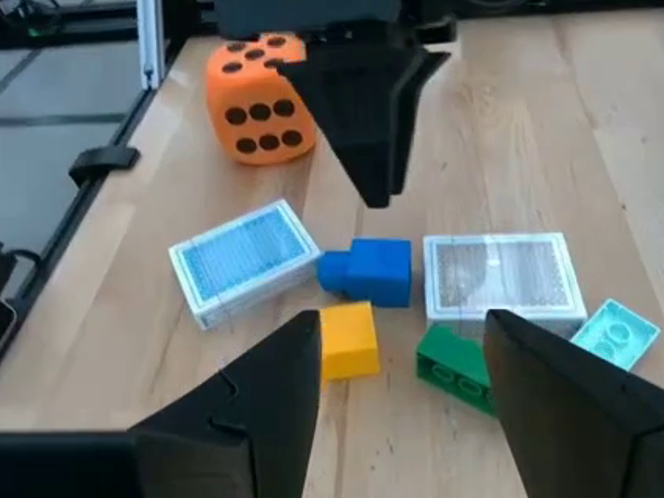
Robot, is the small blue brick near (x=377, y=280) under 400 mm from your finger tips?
Yes

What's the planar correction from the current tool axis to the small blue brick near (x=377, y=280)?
Right 4 mm / down 73 mm

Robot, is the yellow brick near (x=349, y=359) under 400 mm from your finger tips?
Yes

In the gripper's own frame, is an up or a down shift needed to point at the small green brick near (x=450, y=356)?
Down

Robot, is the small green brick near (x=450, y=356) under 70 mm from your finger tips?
No

